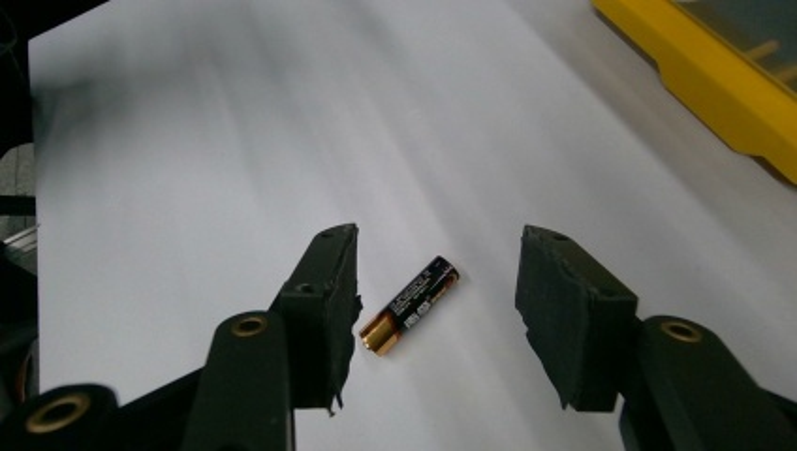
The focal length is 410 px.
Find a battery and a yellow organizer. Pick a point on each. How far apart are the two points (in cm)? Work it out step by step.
Battery: pixel (416, 297), depth ≈ 17.1 cm
Yellow organizer: pixel (728, 74), depth ≈ 17.2 cm
Gap across the image ≈ 16.3 cm
Depth gap = 17.2 − 17.1 = 0.1 cm
Total distance = √(gap across the image² + depth gap²) = √(16.3² + 0.1²) = 16.3 cm
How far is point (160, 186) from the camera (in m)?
0.249
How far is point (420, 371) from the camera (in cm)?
17.3
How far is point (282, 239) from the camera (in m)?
0.215
